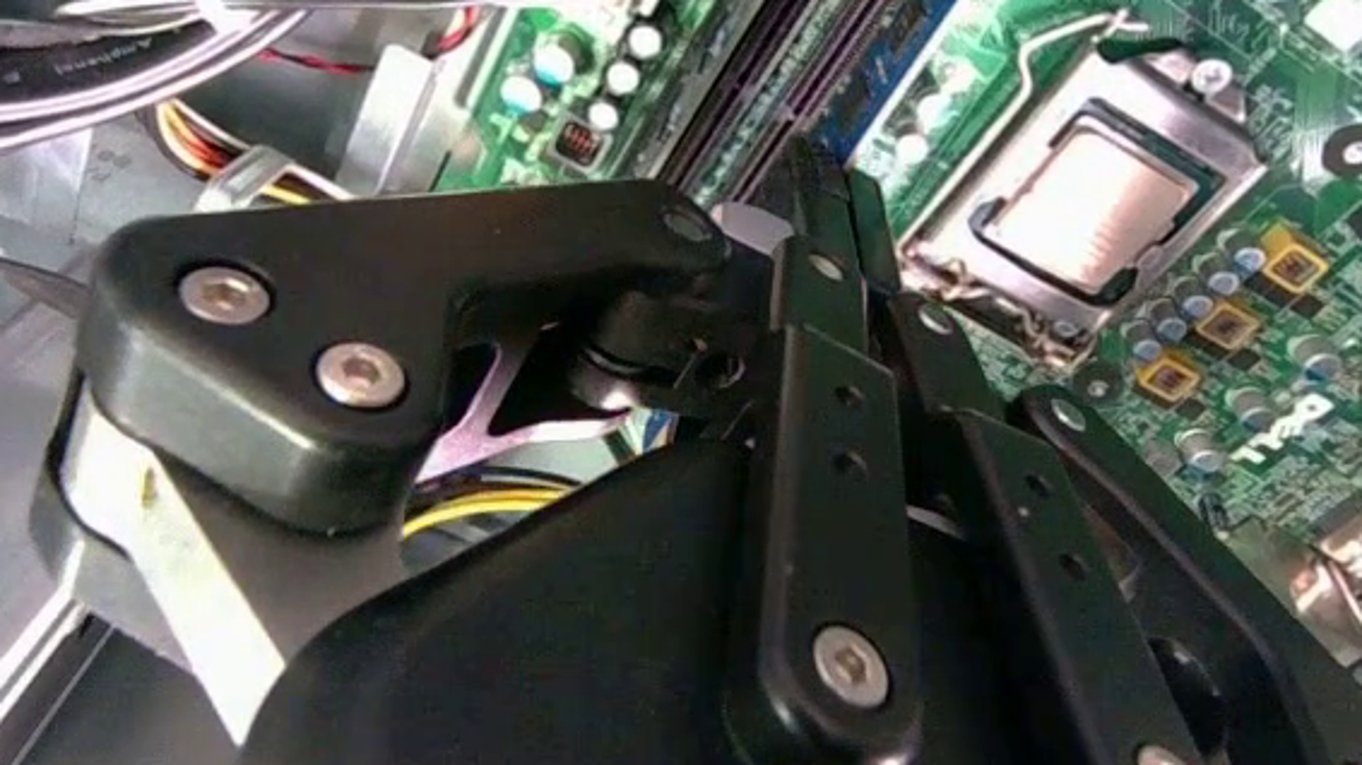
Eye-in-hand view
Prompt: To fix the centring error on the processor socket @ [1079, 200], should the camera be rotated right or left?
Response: right

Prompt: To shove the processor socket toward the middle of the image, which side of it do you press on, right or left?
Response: right

